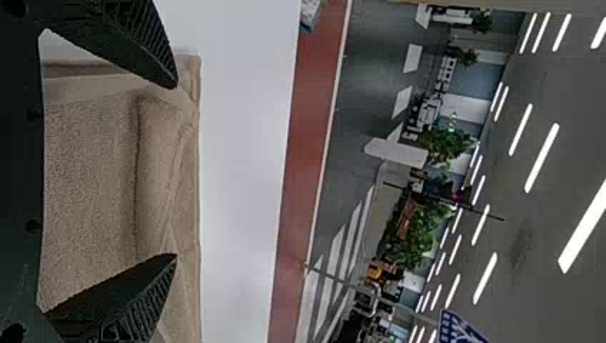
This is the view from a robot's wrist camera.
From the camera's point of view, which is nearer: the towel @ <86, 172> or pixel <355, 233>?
The towel @ <86, 172>.
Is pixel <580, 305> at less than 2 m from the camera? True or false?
false
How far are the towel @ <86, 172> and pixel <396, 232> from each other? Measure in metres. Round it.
Approximately 11.9 m.
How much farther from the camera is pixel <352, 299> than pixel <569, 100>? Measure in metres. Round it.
3.4 m, approximately.
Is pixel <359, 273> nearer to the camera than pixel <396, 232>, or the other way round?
It looks like pixel <359, 273> is nearer.
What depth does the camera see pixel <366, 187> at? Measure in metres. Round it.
Around 6.0 m.
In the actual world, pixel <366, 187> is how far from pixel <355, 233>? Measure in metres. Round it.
roughly 1.0 m
